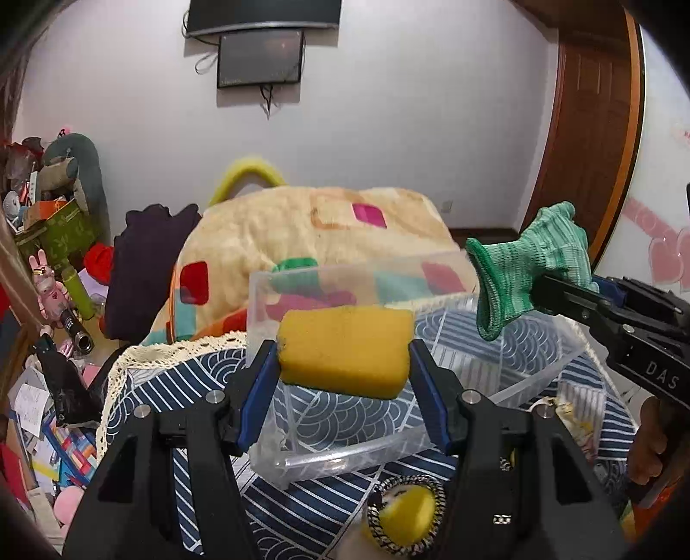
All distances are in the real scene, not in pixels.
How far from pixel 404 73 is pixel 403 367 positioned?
5.028ft

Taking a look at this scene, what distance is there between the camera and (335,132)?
123.4cm

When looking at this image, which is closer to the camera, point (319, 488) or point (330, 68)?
point (319, 488)

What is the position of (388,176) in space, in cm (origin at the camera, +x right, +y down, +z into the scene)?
(25.3, -60.4, 147.1)

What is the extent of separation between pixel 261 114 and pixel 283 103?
119mm

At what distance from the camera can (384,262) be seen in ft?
0.80

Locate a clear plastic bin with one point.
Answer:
(345, 457)

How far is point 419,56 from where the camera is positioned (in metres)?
1.02

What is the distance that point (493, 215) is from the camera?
189.7cm

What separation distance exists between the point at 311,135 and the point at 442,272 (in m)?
1.22

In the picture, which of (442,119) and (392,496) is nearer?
(392,496)

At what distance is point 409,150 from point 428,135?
0.16 metres

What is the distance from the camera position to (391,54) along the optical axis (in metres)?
1.00

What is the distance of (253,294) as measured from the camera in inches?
7.68

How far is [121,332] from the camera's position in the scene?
0.42 m

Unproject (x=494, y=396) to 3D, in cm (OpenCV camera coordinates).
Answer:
(8.6, 6.8, 12.4)

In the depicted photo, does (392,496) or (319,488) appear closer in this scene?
(392,496)

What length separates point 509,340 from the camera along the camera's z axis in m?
0.24

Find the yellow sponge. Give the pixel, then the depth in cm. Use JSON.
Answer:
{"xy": [345, 347], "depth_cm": 10.9}
